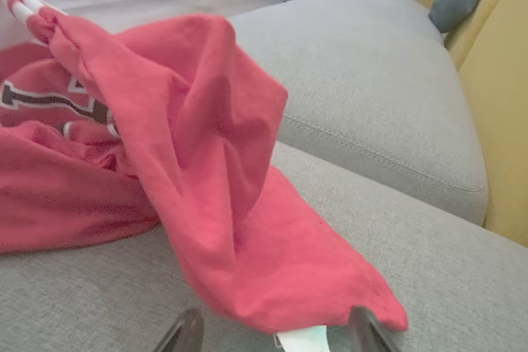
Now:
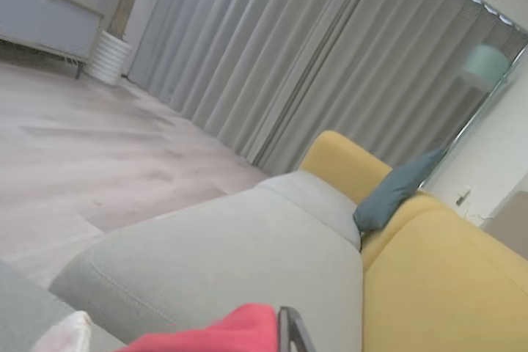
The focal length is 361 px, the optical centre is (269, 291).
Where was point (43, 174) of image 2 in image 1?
hidden
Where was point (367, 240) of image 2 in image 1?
[454, 38]
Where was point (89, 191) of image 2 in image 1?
hidden
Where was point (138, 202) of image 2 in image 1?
hidden
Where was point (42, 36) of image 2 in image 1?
out of view
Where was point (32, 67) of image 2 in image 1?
out of view
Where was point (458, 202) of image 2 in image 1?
out of view
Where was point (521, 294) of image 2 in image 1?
out of view
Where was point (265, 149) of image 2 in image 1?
out of view
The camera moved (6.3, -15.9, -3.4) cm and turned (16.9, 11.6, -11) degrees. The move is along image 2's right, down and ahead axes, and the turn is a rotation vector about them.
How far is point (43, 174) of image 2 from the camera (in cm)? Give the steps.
In image 1: hidden, so can't triangulate
Depth by eye ≈ 135.9 cm
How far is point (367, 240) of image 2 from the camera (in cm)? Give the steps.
In image 1: (454, 38)
Lens distortion: too large to triangulate
Depth by eye ≈ 178.0 cm
